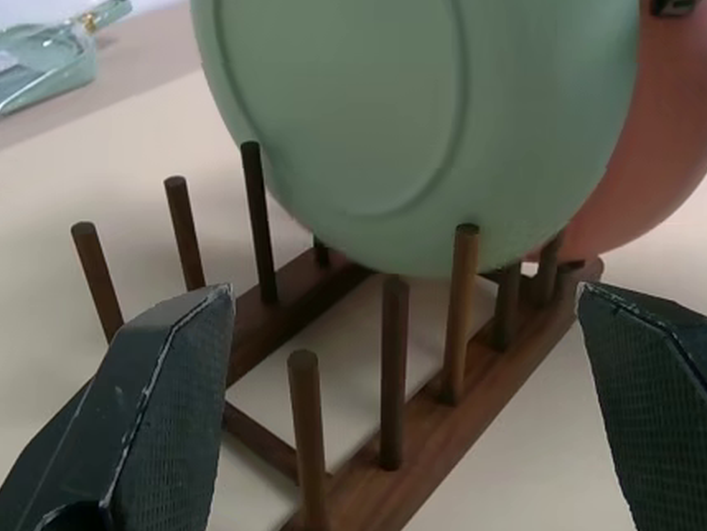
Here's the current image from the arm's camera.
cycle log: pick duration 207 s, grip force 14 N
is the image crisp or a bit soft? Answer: It's a bit soft, with little fine detail on most surfaces.
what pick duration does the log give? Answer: The log gives a pick duration of 207 s.
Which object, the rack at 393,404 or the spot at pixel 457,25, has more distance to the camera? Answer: the rack at 393,404
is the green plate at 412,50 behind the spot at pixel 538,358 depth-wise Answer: no
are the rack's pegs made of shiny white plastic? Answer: No, the pegs are brown and look like wood.
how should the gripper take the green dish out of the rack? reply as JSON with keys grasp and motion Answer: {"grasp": "pinch the rim gently, clear of the pegs", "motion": "lift straight up slowly without knocking the item behind it"}
